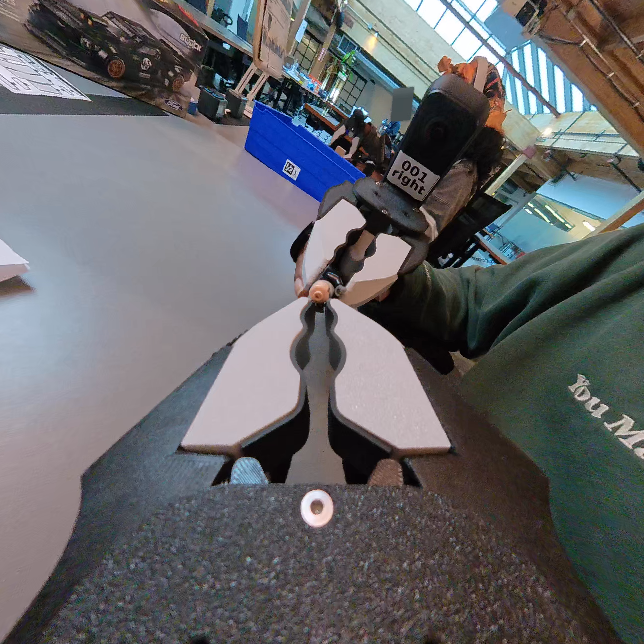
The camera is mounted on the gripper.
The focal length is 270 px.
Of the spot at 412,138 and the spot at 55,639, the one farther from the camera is the spot at 412,138.
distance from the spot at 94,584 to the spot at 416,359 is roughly 0.086 m
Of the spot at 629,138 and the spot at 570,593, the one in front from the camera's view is the spot at 570,593.
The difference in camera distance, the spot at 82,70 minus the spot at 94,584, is 0.380 m.
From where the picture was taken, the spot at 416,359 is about 0.090 m away.
